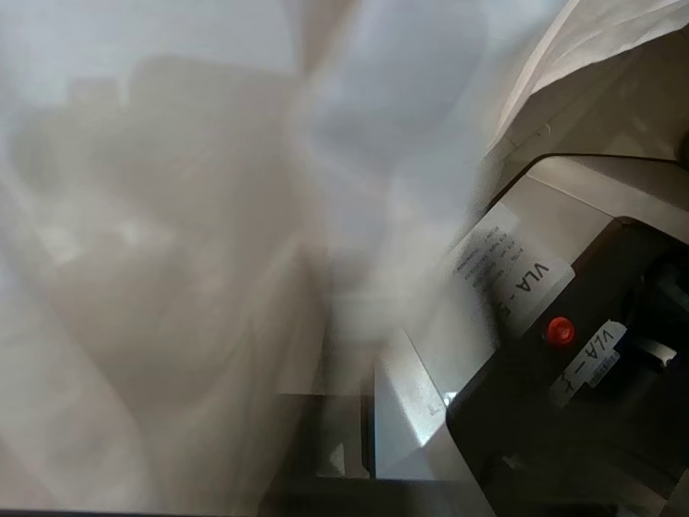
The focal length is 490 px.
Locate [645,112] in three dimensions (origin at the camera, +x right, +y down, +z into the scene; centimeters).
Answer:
(44.8, -21.8, 70.9)

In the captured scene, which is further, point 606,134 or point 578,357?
point 606,134

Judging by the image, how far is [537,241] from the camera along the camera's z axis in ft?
1.483

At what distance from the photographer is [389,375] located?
430mm

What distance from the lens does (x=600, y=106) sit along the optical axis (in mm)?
716

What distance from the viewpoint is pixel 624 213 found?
0.451 meters

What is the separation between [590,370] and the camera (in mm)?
436

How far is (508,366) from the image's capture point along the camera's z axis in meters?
0.432

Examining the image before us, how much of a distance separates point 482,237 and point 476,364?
11.5cm

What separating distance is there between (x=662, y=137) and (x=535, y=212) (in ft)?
1.324

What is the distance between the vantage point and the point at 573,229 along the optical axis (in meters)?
0.455

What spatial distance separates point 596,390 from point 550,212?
0.169 metres

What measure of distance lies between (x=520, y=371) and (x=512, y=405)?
0.102ft

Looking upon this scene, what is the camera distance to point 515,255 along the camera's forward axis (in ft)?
1.472

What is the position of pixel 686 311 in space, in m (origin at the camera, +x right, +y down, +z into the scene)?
(0.370, 0.058, 0.510)

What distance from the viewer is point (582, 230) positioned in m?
0.455

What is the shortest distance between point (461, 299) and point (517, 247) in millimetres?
73

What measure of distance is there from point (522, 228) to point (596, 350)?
5.14 inches

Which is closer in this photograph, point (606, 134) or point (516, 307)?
point (516, 307)

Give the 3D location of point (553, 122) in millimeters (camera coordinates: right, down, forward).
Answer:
(315, -205, 724)

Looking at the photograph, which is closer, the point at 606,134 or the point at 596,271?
the point at 596,271
